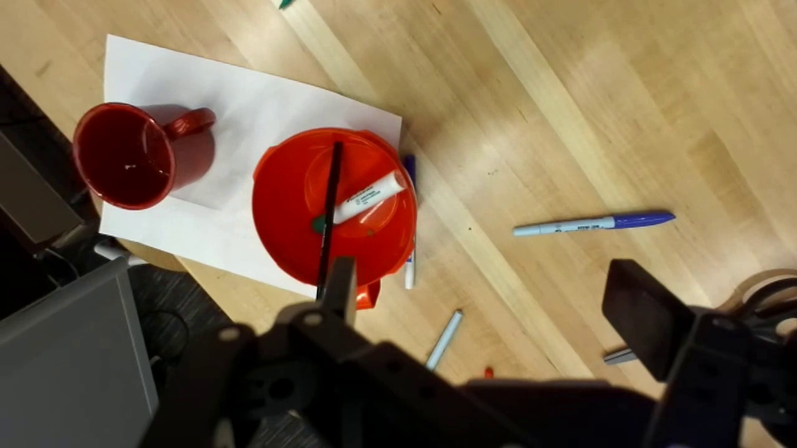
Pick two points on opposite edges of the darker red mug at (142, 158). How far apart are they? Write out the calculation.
Real span ≈ 9.0 cm
Edge pixels: (141, 209), (144, 106)
Apparent span = √((144 − 141)² + (209 − 106)²) = 103 px
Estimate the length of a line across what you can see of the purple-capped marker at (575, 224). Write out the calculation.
Real span ≈ 14.3 cm
Edge pixels: (512, 230), (674, 217)
Apparent span = √((674 − 512)² + (230 − 217)²) = 163 px
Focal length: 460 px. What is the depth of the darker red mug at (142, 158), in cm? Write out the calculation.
Distance from the camera = focal length × real span ÷ apparent span = 460 × 9.0 ÷ 103 = 40.2 cm
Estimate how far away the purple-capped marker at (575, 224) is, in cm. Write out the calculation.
Distance from the camera = focal length × real span ÷ apparent span = 460 × 14.3 ÷ 163 = 40.4 cm
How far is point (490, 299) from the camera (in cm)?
46.8
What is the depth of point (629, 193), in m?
0.418
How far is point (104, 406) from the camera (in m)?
1.268
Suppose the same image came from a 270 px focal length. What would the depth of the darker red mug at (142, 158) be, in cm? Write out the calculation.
Distance from the camera = focal length × real span ÷ apparent span = 270 × 9.0 ÷ 103 = 23.6 cm
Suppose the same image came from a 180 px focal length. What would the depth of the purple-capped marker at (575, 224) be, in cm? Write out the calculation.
Distance from the camera = focal length × real span ÷ apparent span = 180 × 14.3 ÷ 163 = 15.8 cm
